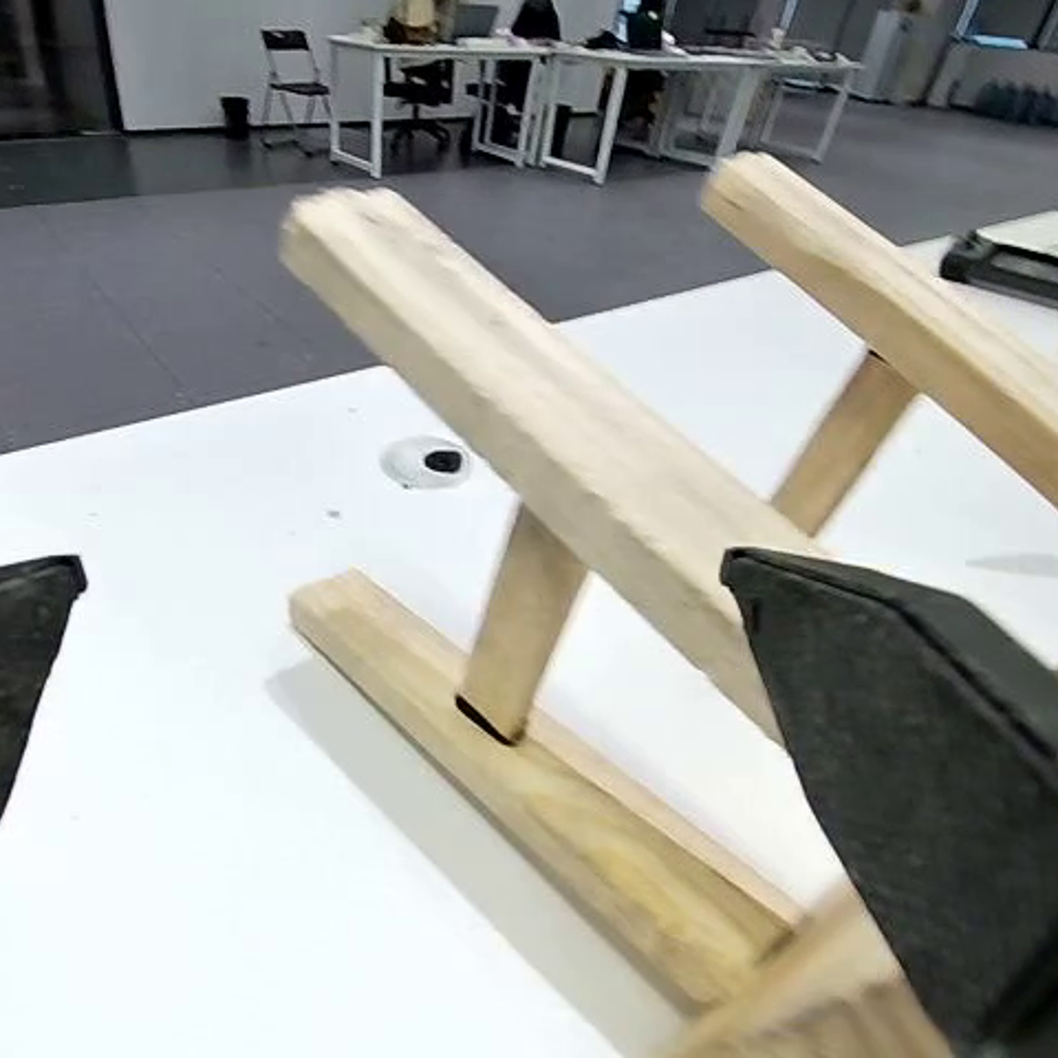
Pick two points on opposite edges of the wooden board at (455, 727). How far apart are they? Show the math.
Real size ≈ 22.0 cm
Edges: (295, 594), (750, 974)
Apparent size = √((750 - 295)² + (974 - 594)²) = 593 px
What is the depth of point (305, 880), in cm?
22.8
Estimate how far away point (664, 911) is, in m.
0.21
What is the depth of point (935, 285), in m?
0.22
